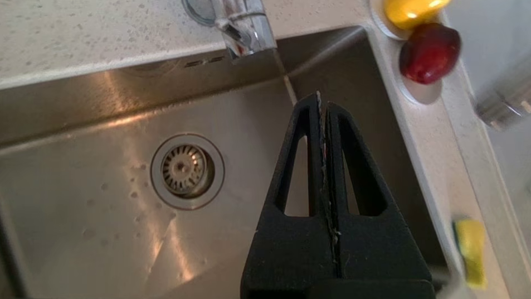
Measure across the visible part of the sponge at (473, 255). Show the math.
Real size ≈ 10.8 cm
Edges: (467, 219), (480, 288)
Size in pixels = sqrt((480 - 467)^2 + (288 - 219)^2) = 70 px
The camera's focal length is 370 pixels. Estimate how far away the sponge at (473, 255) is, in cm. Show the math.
Distance from the camera = focal length * real size / size in pixels = 370 * 10.8 / 70 = 57.1 cm
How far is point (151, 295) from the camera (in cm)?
50.7
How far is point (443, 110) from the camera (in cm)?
59.2
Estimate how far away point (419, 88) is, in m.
0.543
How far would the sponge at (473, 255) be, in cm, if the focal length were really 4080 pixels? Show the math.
Distance from the camera = focal length * real size / size in pixels = 4080 * 10.8 / 70 = 629.5 cm
